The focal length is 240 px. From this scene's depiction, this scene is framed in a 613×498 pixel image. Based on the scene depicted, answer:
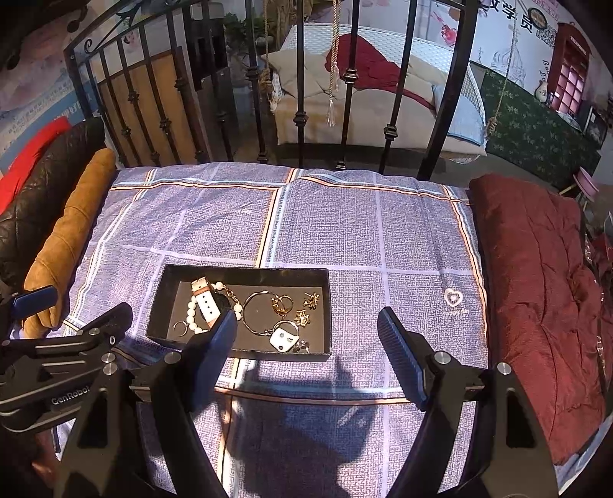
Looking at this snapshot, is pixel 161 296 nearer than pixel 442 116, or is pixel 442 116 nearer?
pixel 161 296

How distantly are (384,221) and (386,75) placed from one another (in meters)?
1.195

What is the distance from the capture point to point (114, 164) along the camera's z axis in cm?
41.4

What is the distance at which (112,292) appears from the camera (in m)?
0.254

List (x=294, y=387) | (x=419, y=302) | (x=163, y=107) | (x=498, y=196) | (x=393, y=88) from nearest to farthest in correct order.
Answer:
(x=294, y=387)
(x=419, y=302)
(x=498, y=196)
(x=163, y=107)
(x=393, y=88)

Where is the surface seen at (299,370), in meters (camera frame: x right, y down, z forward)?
(-0.006, 0.129, 0.225)

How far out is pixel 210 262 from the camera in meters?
0.301

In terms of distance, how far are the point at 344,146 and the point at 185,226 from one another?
433 mm

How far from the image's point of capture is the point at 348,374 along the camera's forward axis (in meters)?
0.218

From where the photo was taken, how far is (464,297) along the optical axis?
0.254 m

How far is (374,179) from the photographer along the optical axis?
401mm

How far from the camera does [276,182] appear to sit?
393 mm

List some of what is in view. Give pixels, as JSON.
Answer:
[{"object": "dark red quilt", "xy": [536, 276]}]

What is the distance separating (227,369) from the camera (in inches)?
8.76

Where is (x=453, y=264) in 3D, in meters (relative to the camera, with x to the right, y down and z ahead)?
(0.211, 0.024, 0.287)

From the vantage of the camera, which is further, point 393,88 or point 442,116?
point 393,88

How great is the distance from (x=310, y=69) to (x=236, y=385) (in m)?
1.377

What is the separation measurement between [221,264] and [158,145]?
2.204 feet
